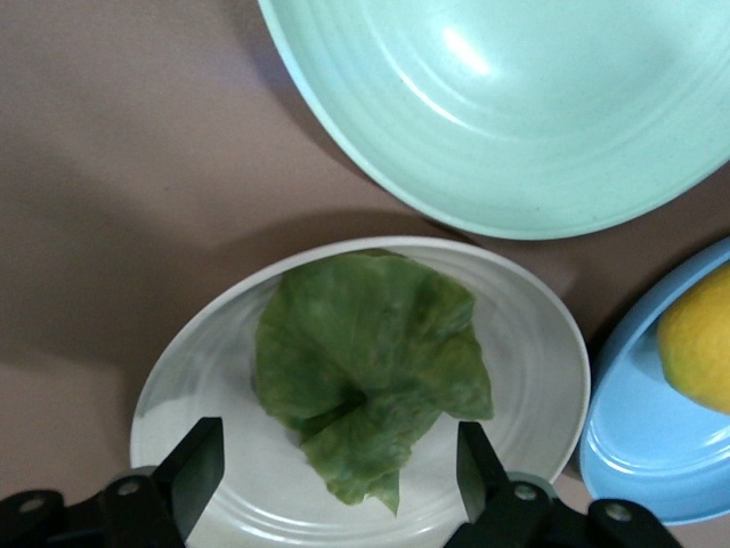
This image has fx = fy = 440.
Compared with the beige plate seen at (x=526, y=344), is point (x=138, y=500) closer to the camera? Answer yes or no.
yes

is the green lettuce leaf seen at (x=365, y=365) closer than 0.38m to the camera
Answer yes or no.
yes

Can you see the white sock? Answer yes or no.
no

